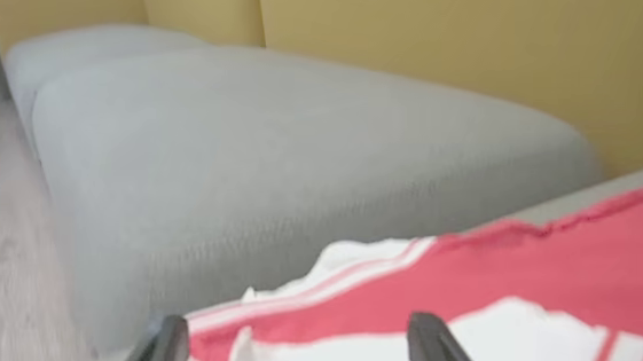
Point column 486, row 188 is at a depth of 22 in.
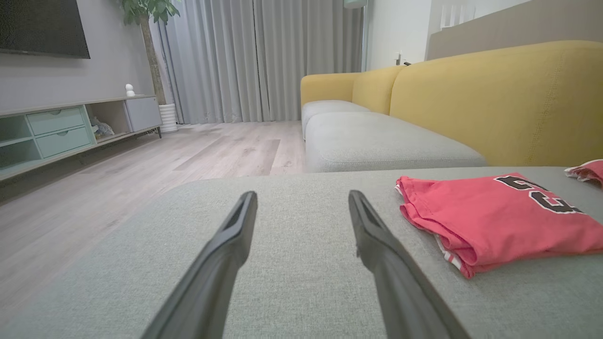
The TV cabinet at pixel column 61, row 132 is at a depth of 60 in.
